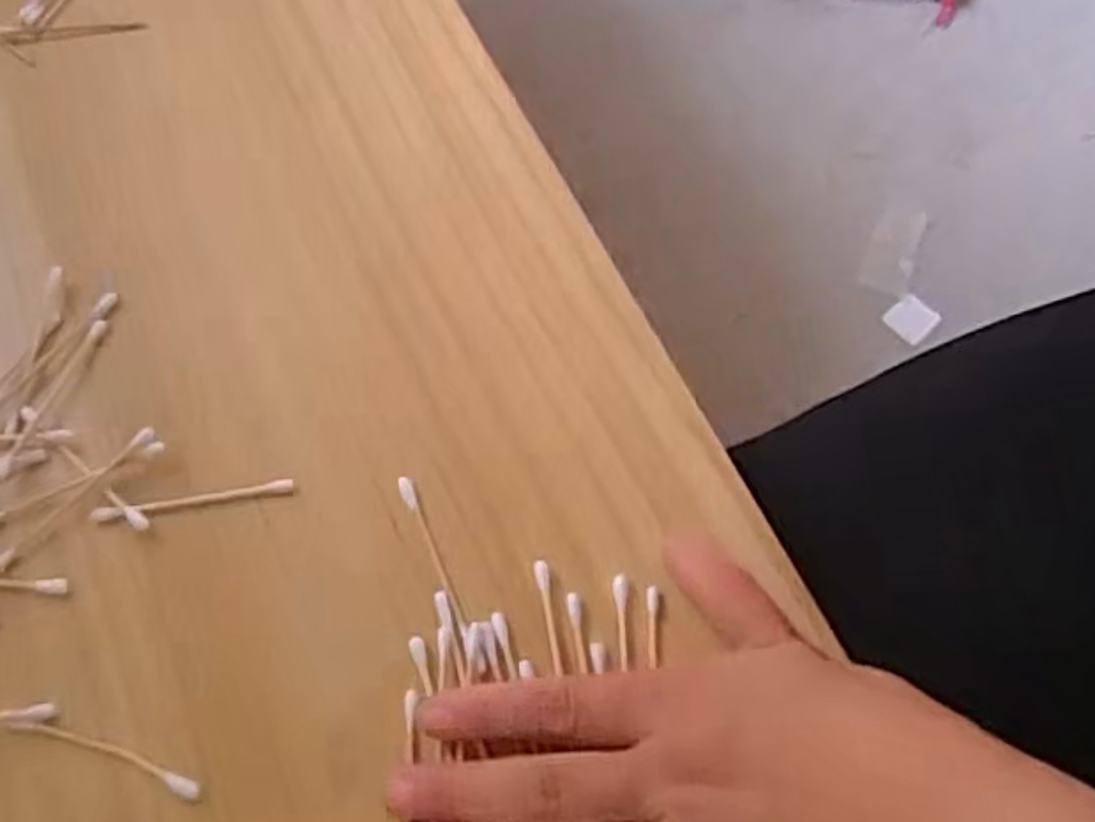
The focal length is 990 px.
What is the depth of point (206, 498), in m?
0.35
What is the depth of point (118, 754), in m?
0.31
